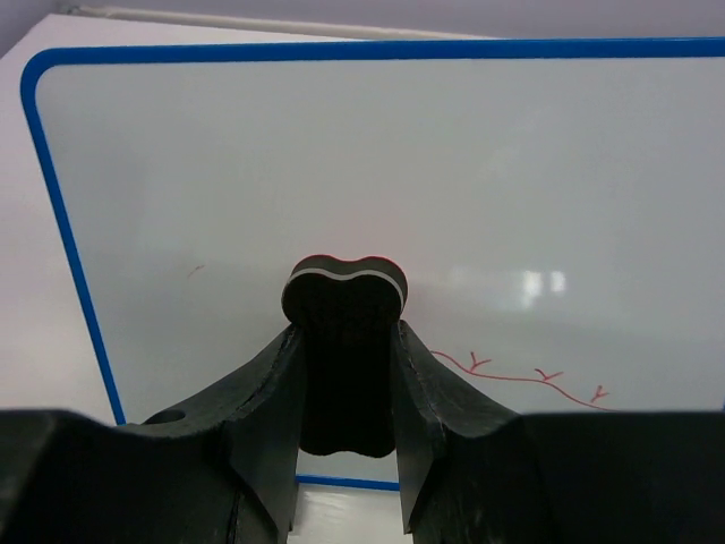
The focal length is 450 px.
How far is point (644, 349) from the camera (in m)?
0.194
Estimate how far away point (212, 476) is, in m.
0.062
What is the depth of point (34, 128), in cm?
17.6
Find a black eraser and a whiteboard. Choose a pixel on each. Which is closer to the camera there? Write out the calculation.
Black eraser: at (343, 297), depth ≈ 13.6 cm
Whiteboard: at (341, 159), depth ≈ 17.3 cm
Depths: 13.6 < 17.3
Closer to the camera: black eraser
